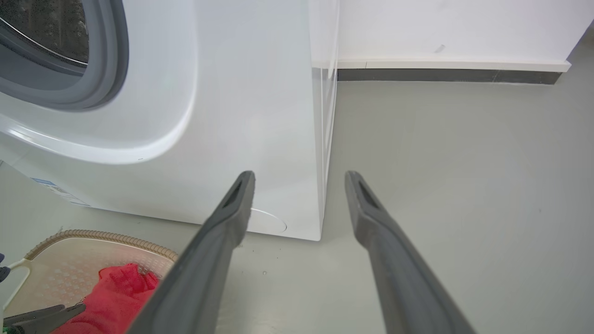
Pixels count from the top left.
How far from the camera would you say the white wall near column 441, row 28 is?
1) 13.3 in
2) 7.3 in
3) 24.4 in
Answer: 3
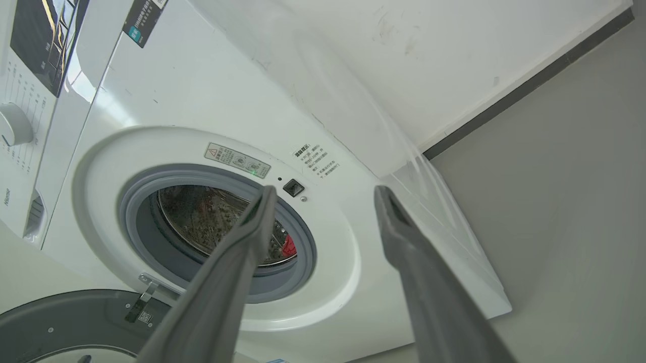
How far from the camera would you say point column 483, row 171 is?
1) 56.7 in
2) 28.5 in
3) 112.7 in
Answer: 2
